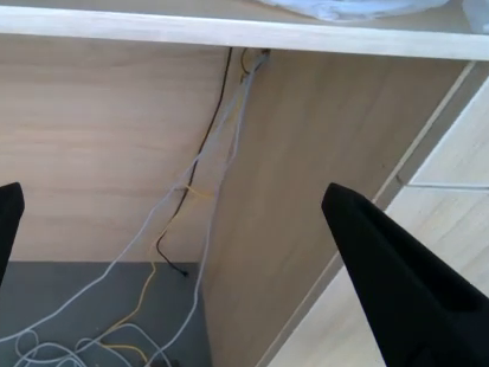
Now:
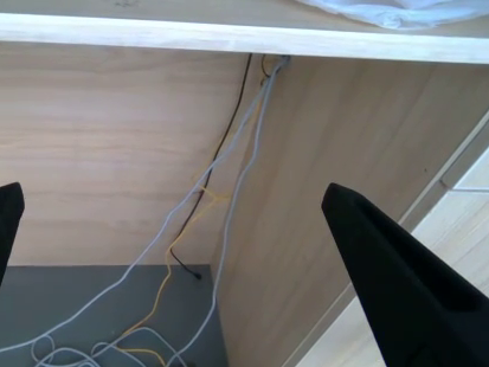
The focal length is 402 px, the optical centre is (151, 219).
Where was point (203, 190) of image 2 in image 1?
[187, 187]
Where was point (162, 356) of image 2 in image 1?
[145, 353]
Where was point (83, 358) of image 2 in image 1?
[66, 353]
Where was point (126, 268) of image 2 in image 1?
[108, 264]
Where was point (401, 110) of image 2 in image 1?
[366, 107]
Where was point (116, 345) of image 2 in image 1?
[100, 341]
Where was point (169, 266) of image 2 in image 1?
[154, 264]
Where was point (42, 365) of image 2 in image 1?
[25, 360]
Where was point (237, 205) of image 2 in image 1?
[221, 202]
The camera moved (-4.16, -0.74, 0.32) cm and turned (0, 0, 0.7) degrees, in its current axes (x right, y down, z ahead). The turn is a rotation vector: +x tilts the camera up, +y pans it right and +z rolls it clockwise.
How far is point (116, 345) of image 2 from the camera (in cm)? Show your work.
In image 1: (100, 341)
Lens distortion: small
Without the rotation = (100, 341) rotated by (0, 0, -0.7) degrees = (101, 342)
Shift in x = 101 - 116 = -15 px
Pixels from centre = 101 - 151 = -50 px
Depth = (focal length * move right - pixels from centre * move ahead) / shift = (402 * (-4.16) - (-50) * 0.32) / (-15) = (-1672.32 - (-16)) / (-15) = -1656.32 / (-15) = 110.4 cm
